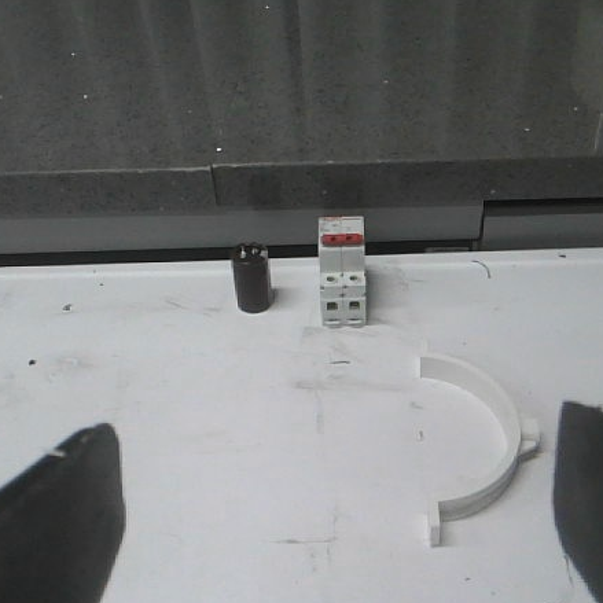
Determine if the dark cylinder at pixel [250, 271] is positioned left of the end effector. Yes.
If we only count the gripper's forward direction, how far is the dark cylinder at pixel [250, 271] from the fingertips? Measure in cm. About 39.2 centimeters.
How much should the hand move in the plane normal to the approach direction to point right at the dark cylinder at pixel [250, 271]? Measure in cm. Left: 6.7 centimeters and down: 10.0 centimeters.
